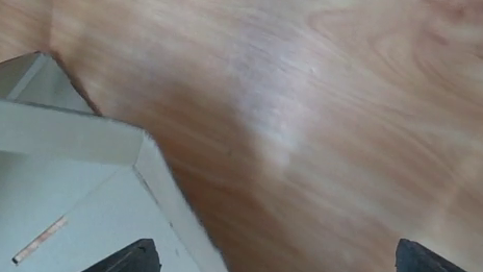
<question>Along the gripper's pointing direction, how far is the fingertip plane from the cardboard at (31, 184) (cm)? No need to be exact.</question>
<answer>8 cm along the approach axis.</answer>
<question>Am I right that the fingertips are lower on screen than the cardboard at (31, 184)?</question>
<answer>Yes.</answer>
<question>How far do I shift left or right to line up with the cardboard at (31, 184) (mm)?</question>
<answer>129 mm to the left or so.</answer>
